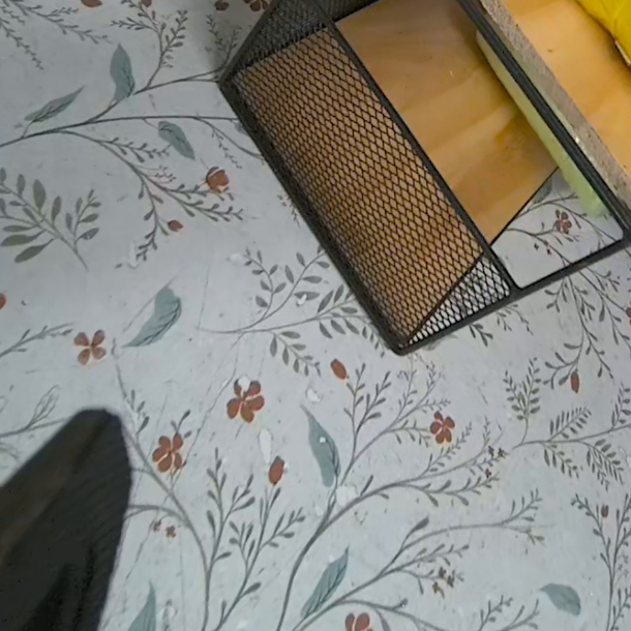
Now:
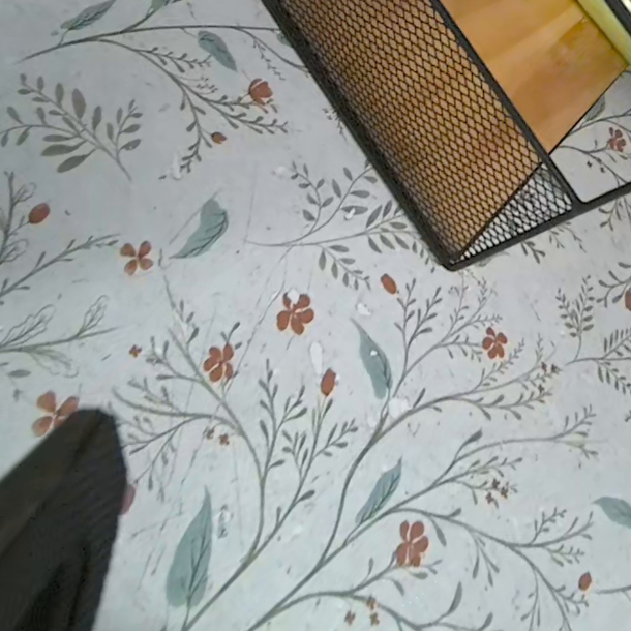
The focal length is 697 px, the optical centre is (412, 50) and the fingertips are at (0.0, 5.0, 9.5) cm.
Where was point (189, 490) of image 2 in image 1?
[134, 586]
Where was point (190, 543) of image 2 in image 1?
out of view
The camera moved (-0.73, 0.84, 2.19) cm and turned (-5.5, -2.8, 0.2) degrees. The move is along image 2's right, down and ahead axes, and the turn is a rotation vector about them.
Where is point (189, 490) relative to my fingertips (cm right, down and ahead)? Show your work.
In image 1: (134, 586)
Lens distortion: small, but non-square pixels can throw off triangulation
Estimated depth ≈ 24.2 cm
Right of the camera ≈ -7.7 cm
Down from the camera ≈ 14.4 cm
From the fingertips = (right, down, depth) - fingertips = (-7.7, 14.4, 24.2) - (0.0, 5.0, 9.5) = (-7.7, 9.4, 14.7) cm
If I closed now, would that point be between the fingertips? no
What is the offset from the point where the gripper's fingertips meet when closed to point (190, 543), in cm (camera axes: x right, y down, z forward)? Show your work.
In image 1: out of view, so can't triangulate
Estimated depth ≈ 23.6 cm
Right of the camera ≈ -7.5 cm
Down from the camera ≈ 15.7 cm
From the fingertips = (right, down, depth) - fingertips = (-7.5, 15.7, 23.6) - (0.0, 5.0, 9.5) = (-7.5, 10.7, 14.1) cm
If I closed now, would that point be between the fingertips? no
